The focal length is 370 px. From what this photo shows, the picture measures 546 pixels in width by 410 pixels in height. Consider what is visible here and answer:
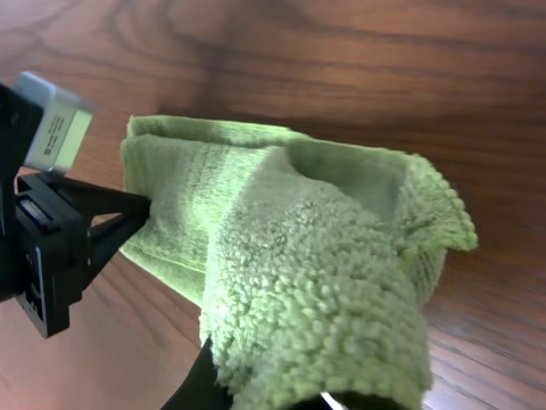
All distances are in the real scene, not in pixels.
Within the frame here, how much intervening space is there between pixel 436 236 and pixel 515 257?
0.03 metres

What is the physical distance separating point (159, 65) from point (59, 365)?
300mm

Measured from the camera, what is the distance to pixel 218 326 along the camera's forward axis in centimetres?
7.5

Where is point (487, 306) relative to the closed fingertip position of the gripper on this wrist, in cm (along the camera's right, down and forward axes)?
(8.9, 0.4, 5.2)

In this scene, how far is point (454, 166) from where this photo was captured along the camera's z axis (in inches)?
6.19

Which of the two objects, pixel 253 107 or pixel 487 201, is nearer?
pixel 487 201

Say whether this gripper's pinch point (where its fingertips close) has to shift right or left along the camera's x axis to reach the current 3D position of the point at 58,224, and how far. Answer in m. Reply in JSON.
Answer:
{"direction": "left", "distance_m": 0.102}

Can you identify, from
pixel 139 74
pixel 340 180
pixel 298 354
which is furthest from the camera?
pixel 139 74

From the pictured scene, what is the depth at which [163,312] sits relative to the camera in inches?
10.14

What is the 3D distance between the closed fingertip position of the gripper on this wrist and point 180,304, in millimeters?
166

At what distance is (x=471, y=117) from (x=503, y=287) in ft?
0.22

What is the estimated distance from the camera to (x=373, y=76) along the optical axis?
18.0 cm

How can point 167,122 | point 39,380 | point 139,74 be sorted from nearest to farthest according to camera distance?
point 167,122 < point 139,74 < point 39,380

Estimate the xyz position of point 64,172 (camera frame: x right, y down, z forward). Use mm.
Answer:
(-109, -17, 184)

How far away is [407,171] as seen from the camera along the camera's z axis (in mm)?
154

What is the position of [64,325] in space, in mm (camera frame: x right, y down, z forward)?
(-114, 66, 192)

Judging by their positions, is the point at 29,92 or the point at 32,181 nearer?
the point at 29,92

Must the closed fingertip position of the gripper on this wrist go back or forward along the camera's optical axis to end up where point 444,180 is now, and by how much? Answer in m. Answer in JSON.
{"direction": "forward", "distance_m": 0.054}

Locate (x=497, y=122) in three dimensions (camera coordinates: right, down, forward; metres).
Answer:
(0.087, -0.032, 0.149)

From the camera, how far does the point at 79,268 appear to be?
0.647ft

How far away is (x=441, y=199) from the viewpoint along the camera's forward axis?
0.14 meters

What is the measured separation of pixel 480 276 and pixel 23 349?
46.9cm

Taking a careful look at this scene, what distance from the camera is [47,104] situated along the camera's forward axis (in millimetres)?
161

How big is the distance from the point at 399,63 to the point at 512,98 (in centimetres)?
4.9

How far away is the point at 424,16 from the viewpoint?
0.17 metres

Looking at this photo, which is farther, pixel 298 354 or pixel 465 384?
pixel 465 384

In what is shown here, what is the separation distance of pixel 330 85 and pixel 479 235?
0.10m
